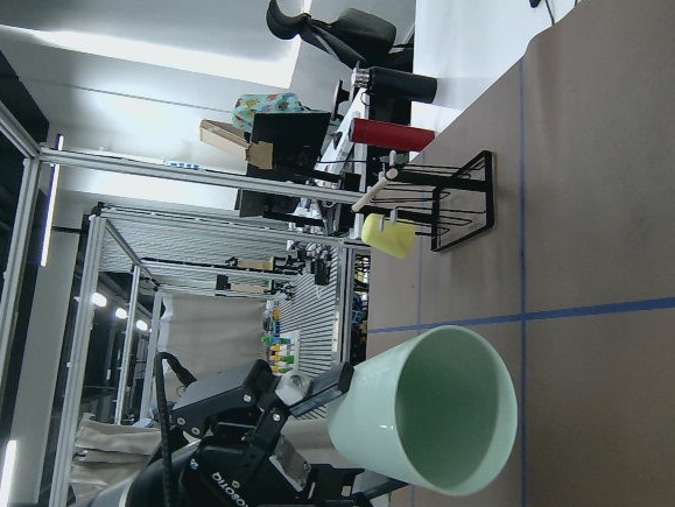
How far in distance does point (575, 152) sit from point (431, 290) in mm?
418

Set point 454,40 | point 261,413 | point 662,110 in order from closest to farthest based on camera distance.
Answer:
point 261,413
point 662,110
point 454,40

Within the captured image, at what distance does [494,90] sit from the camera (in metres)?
0.843

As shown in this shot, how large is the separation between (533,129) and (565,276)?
21.7 centimetres

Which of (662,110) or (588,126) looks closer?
(662,110)

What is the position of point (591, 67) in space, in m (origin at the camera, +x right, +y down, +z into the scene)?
(0.299, -0.219, 0.631)

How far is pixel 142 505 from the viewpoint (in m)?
0.345

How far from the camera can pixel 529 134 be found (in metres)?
0.739

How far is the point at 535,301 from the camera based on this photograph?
692 millimetres

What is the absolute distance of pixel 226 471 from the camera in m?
0.347

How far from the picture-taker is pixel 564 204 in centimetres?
65.4

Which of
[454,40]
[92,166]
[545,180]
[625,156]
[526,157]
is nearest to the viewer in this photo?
[625,156]

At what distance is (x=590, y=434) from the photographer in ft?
1.883

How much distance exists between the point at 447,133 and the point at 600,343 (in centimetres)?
54.0

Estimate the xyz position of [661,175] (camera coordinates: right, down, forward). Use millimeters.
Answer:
(313, -75, 517)

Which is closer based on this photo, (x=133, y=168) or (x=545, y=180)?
(x=545, y=180)

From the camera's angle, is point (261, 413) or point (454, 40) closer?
point (261, 413)

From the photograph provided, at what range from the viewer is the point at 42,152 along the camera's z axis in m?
1.433

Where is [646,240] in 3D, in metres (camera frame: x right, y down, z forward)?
(0.304, -0.013, 0.528)

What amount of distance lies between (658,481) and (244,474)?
38.5 centimetres

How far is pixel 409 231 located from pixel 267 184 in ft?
2.104

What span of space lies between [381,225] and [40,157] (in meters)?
0.993

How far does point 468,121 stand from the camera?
92.2cm
